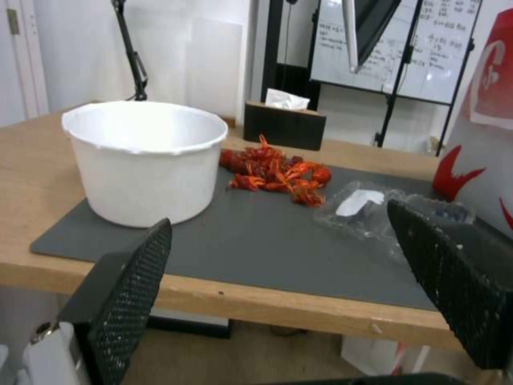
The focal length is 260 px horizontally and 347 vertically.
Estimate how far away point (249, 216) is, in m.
0.408
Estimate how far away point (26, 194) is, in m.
0.374
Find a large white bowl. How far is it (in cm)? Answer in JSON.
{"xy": [145, 160], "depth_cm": 29.6}
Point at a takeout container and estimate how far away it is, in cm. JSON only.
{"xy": [377, 220], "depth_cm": 41.6}
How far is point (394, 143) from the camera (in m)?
2.962
